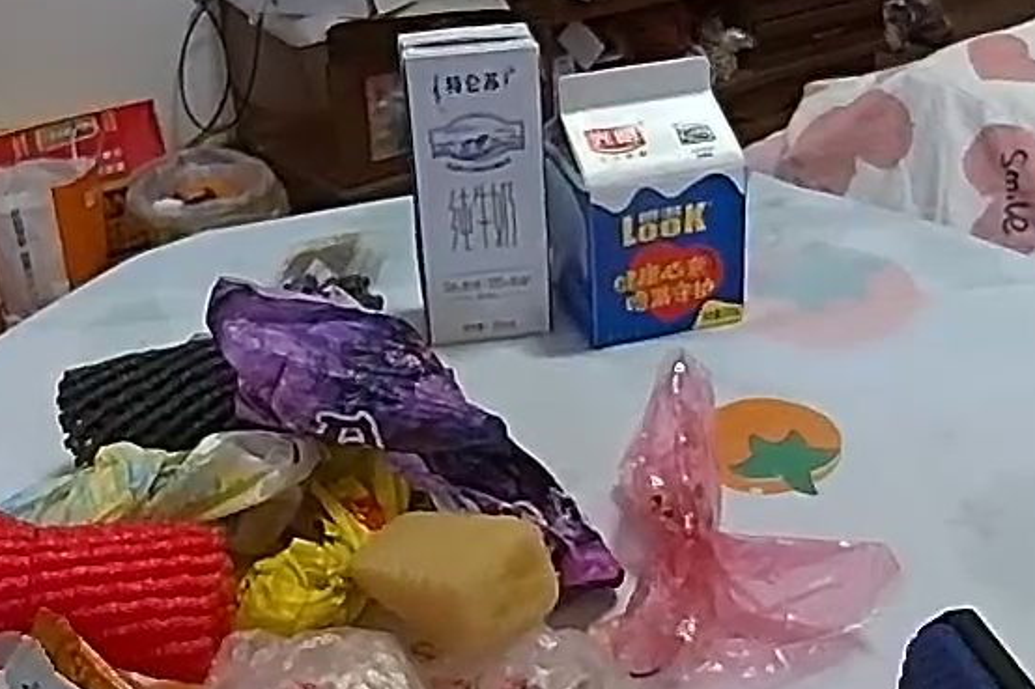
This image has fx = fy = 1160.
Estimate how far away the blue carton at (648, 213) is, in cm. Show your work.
True span ≈ 11.7 cm
Endpoints: (638, 65), (657, 337)
Span in pixels = √((657 − 638)² + (337 − 65)²) = 273 px
Depth = focal length × true span / span in pixels = 1160 × 11.7 / 273 = 49.7 cm
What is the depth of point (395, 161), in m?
2.02
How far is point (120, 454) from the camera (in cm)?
33.9
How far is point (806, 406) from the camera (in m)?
0.43
